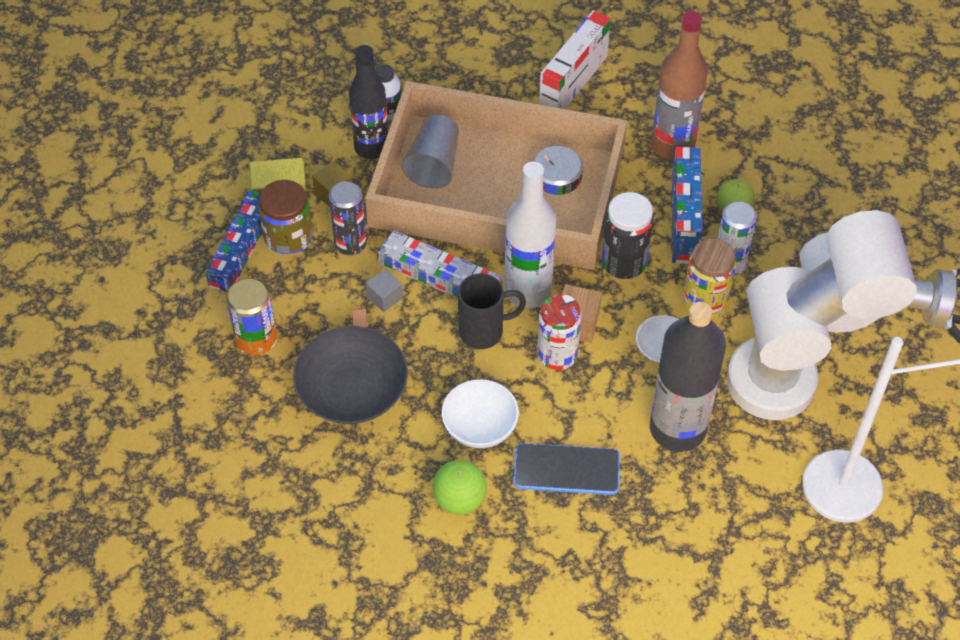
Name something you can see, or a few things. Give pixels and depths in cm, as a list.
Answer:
- mug [484, 310]: 252.3 cm
- jar [710, 276]: 254.4 cm

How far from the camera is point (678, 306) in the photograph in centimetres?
265.9

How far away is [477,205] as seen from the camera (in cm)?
276.8

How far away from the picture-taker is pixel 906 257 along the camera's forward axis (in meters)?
2.31

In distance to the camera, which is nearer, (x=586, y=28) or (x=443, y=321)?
(x=443, y=321)

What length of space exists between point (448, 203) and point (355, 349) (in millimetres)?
328

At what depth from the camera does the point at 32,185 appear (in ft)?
9.16

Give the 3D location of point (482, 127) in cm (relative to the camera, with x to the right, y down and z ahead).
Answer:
(0.4, -33.0, 286.1)

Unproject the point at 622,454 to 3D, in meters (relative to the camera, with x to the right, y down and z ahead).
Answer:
(0.214, 0.202, 2.507)

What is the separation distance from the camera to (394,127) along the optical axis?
9.083ft

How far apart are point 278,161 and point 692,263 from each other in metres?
0.72

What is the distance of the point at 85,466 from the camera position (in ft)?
8.18

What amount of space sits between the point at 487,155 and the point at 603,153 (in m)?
0.20

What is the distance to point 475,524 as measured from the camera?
2.44 meters

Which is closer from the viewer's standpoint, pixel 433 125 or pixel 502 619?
pixel 502 619

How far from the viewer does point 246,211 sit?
8.910 ft

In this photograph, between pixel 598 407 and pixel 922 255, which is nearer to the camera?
pixel 598 407

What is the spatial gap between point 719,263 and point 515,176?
43.0cm
